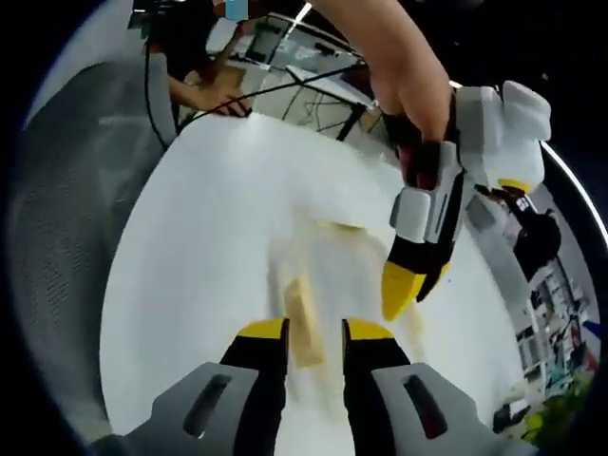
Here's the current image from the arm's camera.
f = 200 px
Compare the surface at (168, 347) with the surface at (328, 363): which one is closer to the camera? I'd say the surface at (168, 347).
Estimate, in the real 3D scene, the distance from the surface at (336, 93) to the surface at (303, 229). Straight line: 0.478 m.
For this image, determine the depth of the surface at (398, 85). It's 0.103 m away.
Which of the surface at (336, 93) or the surface at (370, 122) is the shorter distance from the camera? That's the surface at (336, 93).
